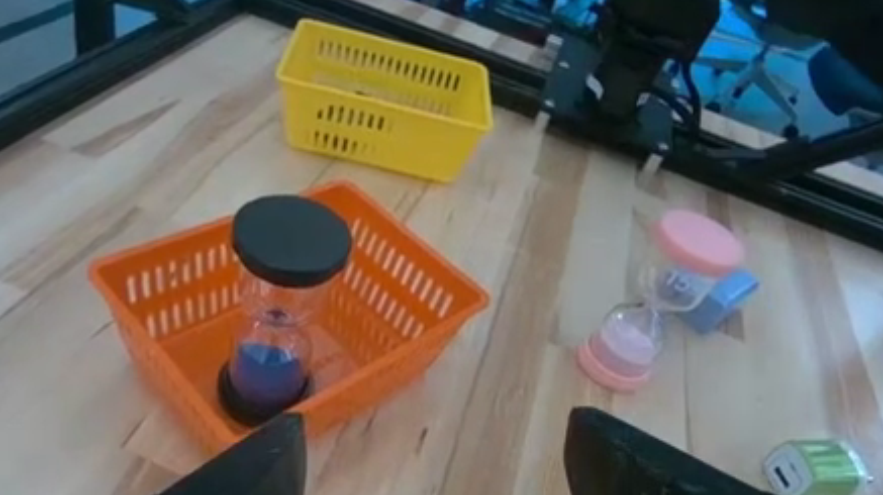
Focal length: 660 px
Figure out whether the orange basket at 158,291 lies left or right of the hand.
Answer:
left
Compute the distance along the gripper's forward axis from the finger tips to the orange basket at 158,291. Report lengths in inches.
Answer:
7.7 inches
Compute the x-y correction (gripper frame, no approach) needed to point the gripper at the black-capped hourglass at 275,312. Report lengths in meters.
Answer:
0.054 meters to the left and 0.029 meters down
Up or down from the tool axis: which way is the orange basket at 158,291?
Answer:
down
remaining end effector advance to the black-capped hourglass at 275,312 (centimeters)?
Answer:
15.4 centimeters
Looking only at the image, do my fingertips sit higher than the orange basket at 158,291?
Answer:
no
